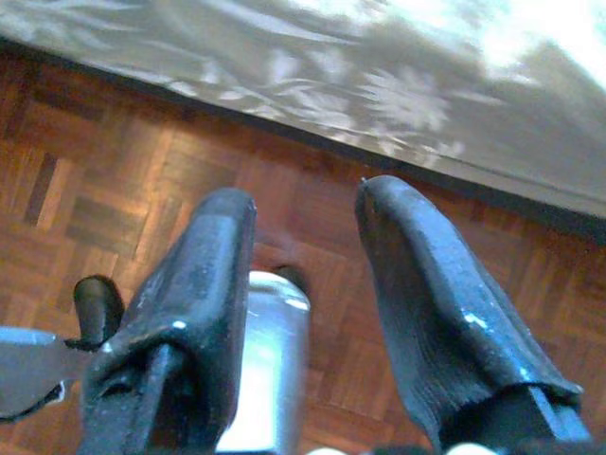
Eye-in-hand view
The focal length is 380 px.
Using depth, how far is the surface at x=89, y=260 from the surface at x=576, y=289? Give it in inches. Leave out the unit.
34.2
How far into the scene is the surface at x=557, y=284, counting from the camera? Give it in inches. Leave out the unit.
26.4
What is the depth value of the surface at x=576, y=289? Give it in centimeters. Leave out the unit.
67.0
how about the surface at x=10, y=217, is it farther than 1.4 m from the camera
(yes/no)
no
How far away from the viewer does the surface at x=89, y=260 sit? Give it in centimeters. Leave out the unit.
67.3
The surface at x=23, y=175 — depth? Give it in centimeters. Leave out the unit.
66.3
